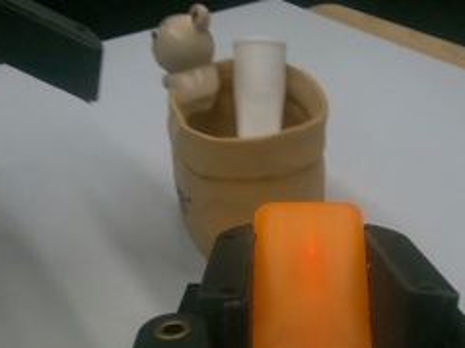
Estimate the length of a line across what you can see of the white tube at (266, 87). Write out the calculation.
Physical span ~ 2.3 cm
Endpoints: (234, 87), (285, 87)
Span in pixels = 285 - 234 = 51 px
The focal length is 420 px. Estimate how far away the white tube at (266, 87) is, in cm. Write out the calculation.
Depth = focal length * physical span / span in pixels = 420 * 2.3 / 51 = 18.9 cm
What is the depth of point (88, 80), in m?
0.159
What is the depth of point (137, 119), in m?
0.319
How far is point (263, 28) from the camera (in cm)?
46.4
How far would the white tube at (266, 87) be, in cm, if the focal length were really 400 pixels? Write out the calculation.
Depth = focal length * physical span / span in pixels = 400 * 2.3 / 51 = 18.0 cm
